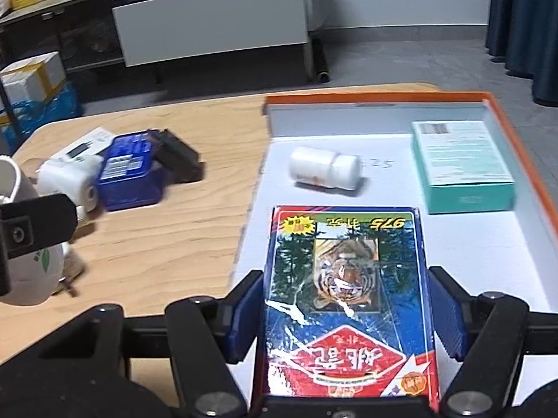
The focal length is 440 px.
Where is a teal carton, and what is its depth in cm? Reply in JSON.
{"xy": [464, 175], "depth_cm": 31.2}
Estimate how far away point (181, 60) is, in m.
1.582
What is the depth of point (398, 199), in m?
0.336
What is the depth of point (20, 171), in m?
0.123
